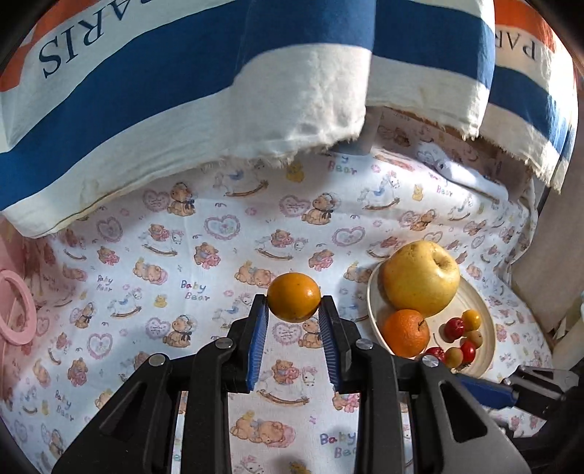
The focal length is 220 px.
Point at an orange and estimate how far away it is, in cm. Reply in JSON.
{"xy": [292, 295], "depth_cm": 10.9}
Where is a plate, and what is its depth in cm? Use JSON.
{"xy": [467, 298], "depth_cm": 24.4}
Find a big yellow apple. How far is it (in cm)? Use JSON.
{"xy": [420, 275], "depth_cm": 19.2}
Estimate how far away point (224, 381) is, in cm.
6.5
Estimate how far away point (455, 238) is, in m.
0.269
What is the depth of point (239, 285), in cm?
24.7
